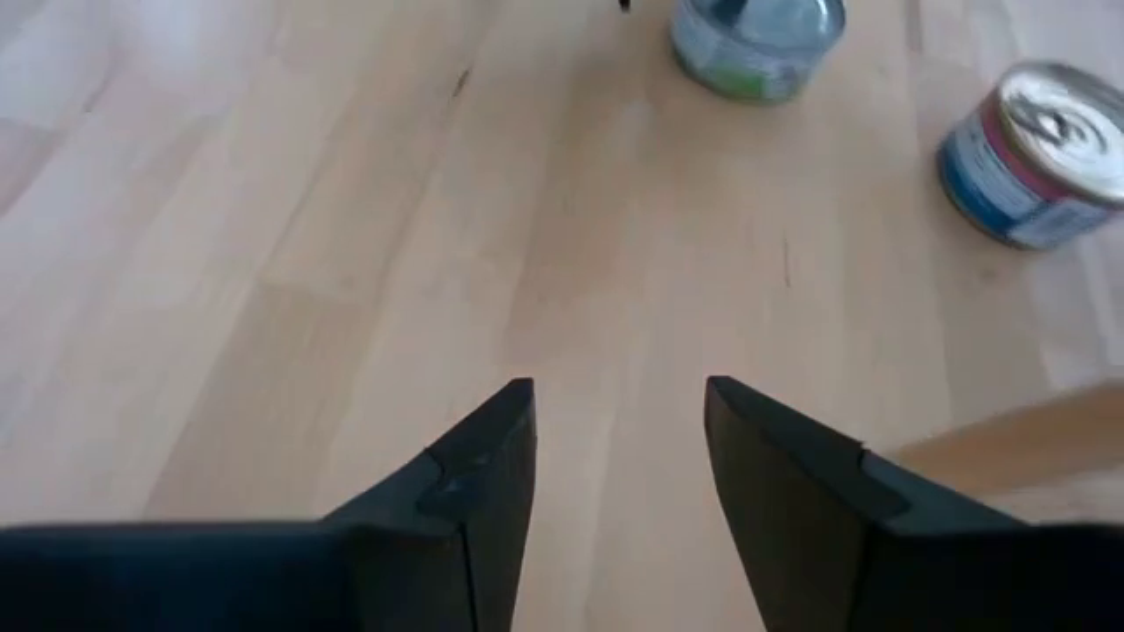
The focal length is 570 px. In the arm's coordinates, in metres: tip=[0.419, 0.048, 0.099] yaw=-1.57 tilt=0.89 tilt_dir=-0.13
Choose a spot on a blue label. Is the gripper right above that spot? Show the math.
Blue label: at (998, 181)
Where the gripper would land: (538, 514)
Error right in the image ≈ 0.211 m
Error up in the image ≈ 0.149 m
Image right, in the arm's axes = (cos(yaw), sin(yaw)) = (cos(-1.57), sin(-1.57)) = (0.001, -1.000)
Image up, in the arm's axes = (-sin(yaw), cos(yaw)) = (1.000, 0.001)
Move = error right * image right + error up * image up = 0.211 * (0.001, -1.000) + 0.149 * (1.000, 0.001) = (0.149, -0.211) m
New position = tip + move = (0.419, 0.048) + (0.149, -0.211) = (0.568, -0.163) m
Length of the move = sqrt(0.149^2 + (-0.211)^2) = 0.258 m
Lined up (within 0.02 m)? 0.258 >= 0.02, so no
